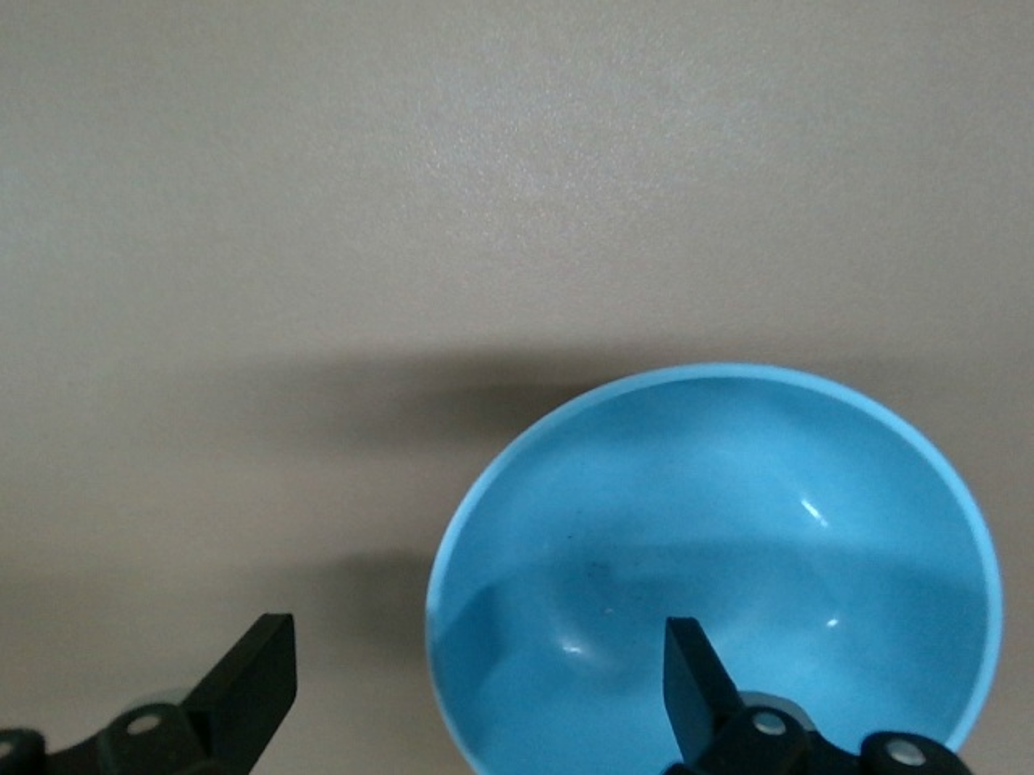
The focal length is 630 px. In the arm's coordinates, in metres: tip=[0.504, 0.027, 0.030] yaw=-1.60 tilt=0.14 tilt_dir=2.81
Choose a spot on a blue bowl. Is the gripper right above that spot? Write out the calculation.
Blue bowl: at (710, 551)
Spot straight below the gripper: (485, 616)
Gap right in the image ≈ 0.067 m
Gap up in the image ≈ 0.006 m
Image right, in the arm's axes = (cos(yaw), sin(yaw)) = (cos(-1.60), sin(-1.60)) = (-0.029, -1.000)
Image up, in the arm's axes = (-sin(yaw), cos(yaw)) = (1.000, -0.029)
Move = gap right * image right + gap up * image up = 0.067 * (-0.029, -1.000) + 0.006 * (1.000, -0.029) = (0.004, -0.067) m
New position = tip + move = (0.504, 0.027) + (0.004, -0.067) = (0.508, -0.040) m
Distance to move = sqrt(0.004^2 + (-0.067)^2) = 0.067 m
Lined up (within 0.02 m)? 0.067 >= 0.02, so no
